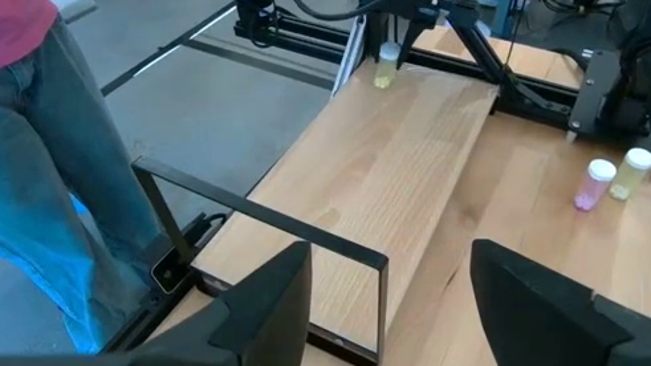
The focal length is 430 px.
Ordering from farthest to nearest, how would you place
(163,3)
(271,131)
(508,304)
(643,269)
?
(163,3), (271,131), (643,269), (508,304)

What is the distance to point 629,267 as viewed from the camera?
16.56 inches

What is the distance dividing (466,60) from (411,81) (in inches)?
4.16

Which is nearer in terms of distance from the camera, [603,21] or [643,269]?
[643,269]

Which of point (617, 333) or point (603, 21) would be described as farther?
point (603, 21)

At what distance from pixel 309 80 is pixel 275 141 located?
19.13 inches

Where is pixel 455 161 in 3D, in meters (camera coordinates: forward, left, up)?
(0.484, -0.150, 0.025)

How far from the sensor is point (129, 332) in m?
0.426

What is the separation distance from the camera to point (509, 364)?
0.090 meters

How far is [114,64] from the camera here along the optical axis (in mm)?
2484

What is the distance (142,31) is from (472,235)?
2.775 m

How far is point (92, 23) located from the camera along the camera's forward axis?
285.6 cm

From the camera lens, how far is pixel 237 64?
7.829 ft

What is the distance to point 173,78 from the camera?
2.331m

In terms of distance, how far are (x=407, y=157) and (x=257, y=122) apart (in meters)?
1.583

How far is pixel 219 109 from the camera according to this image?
2.109 m

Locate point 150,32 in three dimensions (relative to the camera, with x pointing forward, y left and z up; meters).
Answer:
(2.697, 1.063, 0.920)

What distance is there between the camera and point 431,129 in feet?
1.724

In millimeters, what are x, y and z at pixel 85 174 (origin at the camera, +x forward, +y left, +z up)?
(977, 524, 19)

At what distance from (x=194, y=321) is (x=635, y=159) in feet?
1.708

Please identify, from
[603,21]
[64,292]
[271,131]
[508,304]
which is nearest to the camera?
[508,304]

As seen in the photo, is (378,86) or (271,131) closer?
(378,86)

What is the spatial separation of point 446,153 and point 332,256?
0.624 feet
